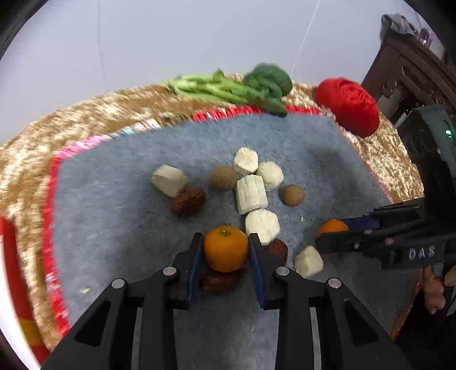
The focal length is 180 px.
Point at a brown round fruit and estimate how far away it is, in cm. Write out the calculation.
Location: (224, 176)
Edges: (209, 178), (237, 178)
Apparent size = 237 − 209 = 28 px
Actual size ≈ 2.2 cm
Distance = focal length × actual size ÷ apparent size = 180 × 2.2 ÷ 28 = 14.1 cm
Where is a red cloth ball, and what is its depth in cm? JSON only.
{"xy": [355, 109], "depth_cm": 24.8}
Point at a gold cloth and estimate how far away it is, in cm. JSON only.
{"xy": [124, 106], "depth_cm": 18.5}
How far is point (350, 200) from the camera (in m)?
0.183
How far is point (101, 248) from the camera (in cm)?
10.0
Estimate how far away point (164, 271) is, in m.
0.075
